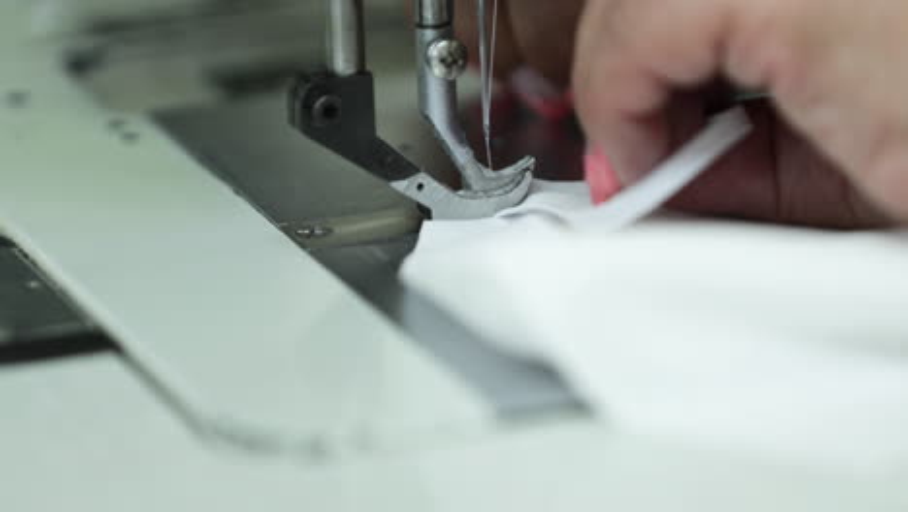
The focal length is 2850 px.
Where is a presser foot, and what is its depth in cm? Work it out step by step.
Position in the image: (365, 150)
Opposite edges: (290, 92), (507, 208)
Size in the image = sqrt((507 - 290)^2 + (208 - 92)^2) = 246 px
Actual size ≈ 3.8 cm
Distance from the camera = focal length * actual size / size in the image = 2850 * 3.8 / 246 = 44.0 cm
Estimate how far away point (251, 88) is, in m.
0.528
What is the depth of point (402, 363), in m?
0.372
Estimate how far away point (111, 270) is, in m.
0.410
